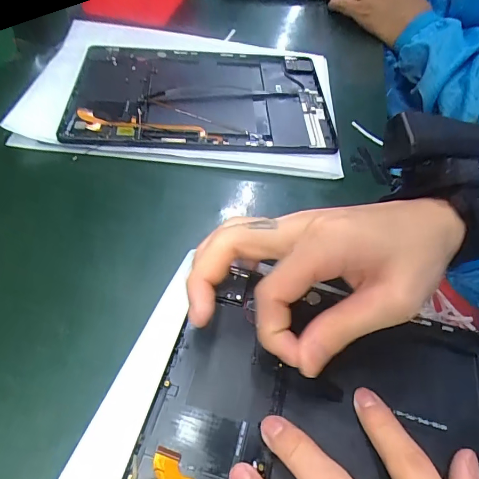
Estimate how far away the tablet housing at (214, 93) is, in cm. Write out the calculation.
Opposite edges: (63, 113), (334, 127)
Actual span ≈ 25.4 cm
Span in pixels = √((334 - 63)² + (127 - 113)²) = 271 px
Focal length ≈ 400 px
Depth = focal length × actual span / span in pixels = 400 × 25.4 / 271 = 37.5 cm
